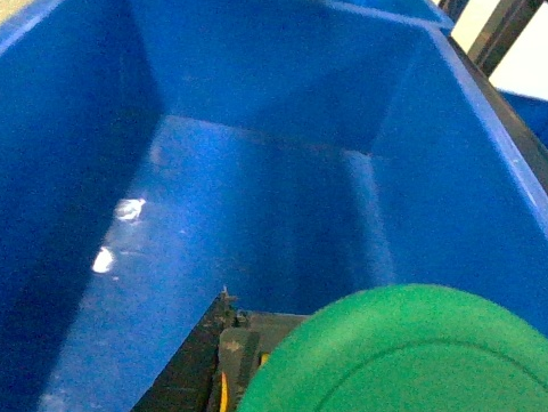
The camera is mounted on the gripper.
I need to know which is nearer the camera, point (145,237) or point (342,362). Answer in JSON.
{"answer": "point (342,362)"}
I need to know which is nearer the camera, point (63,245) or the green button at (425,392). Answer in JSON.
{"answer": "green button at (425,392)"}
I need to know which is nearer the camera, point (67,393) or point (136,168). Answer in JSON.
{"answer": "point (67,393)"}
I need to know which is nearer the camera, point (115,261) or point (199,334). Answer in JSON.
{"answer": "point (199,334)"}
How far apart are the green button at (425,392) and point (67,393) in real space, point to point? Report lengths in meters. Round it. Answer in JSON.
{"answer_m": 0.30}
